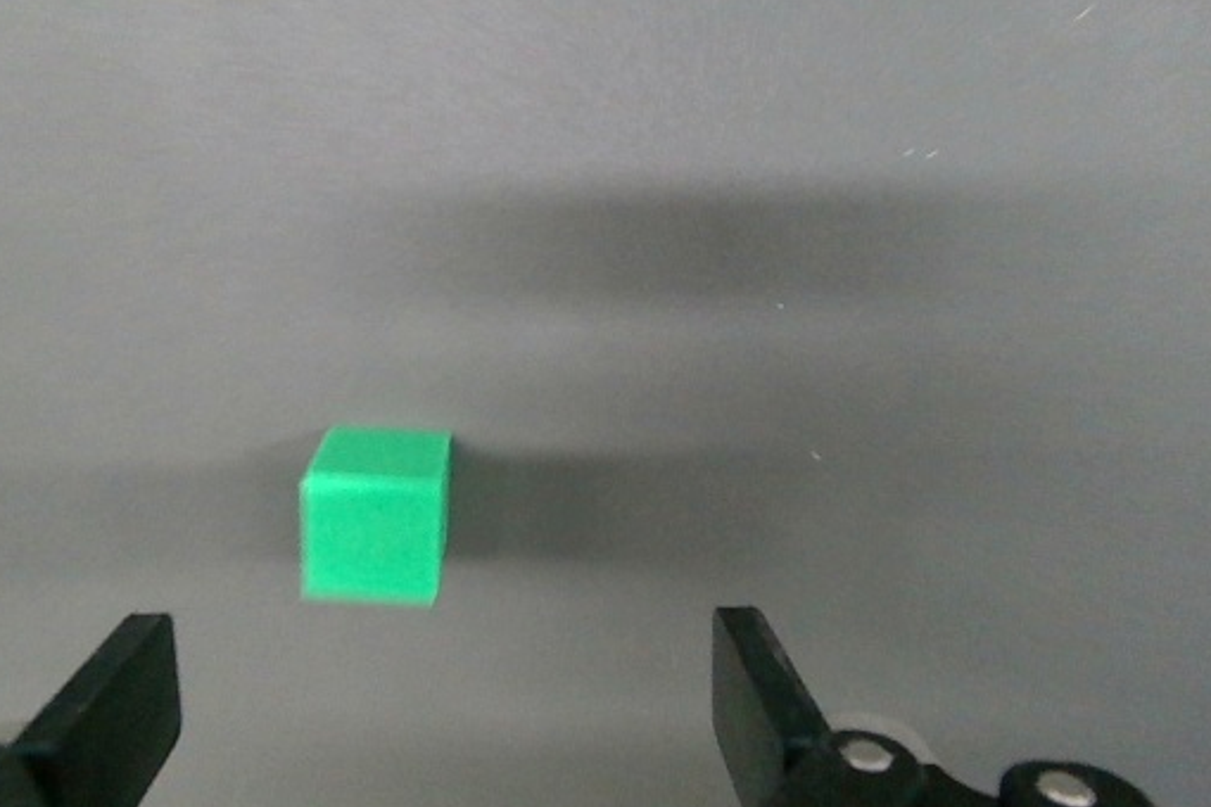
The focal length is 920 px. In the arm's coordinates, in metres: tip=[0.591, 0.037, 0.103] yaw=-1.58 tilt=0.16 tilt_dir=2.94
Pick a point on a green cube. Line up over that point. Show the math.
Green cube: at (378, 518)
Spot straight below the gripper: (481, 452)
Offset right in the picture ≈ -0.024 m
Offset up in the picture ≈ -0.003 m
Picture right, in the arm's axes = (cos(yaw), sin(yaw)) = (cos(-1.58), sin(-1.58)) = (-0.009, -1.000)
Picture up, in the arm's axes = (-sin(yaw), cos(yaw)) = (1.000, -0.009)
Move = offset right * picture right + offset up * picture up = -0.024 * (-0.009, -1.000) + (-0.003) * (1.000, -0.009) = (-0.003, 0.024) m
New position = tip + move = (0.591, 0.037) + (-0.003, 0.024) = (0.588, 0.061) m
Length of the move = sqrt((-0.003)^2 + 0.024^2) = 0.024 m
Already lined up (within 0.02 m)? 0.024 >= 0.02, so no
